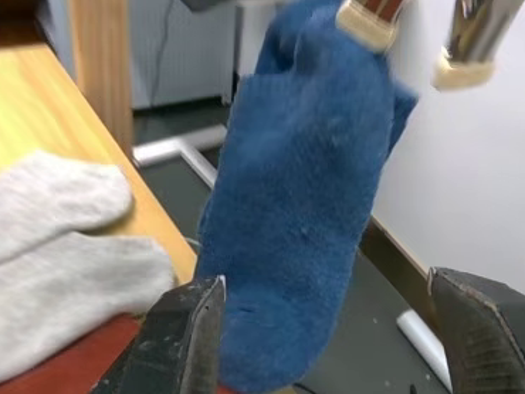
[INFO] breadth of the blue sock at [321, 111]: 7 cm
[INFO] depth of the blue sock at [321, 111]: 21 cm
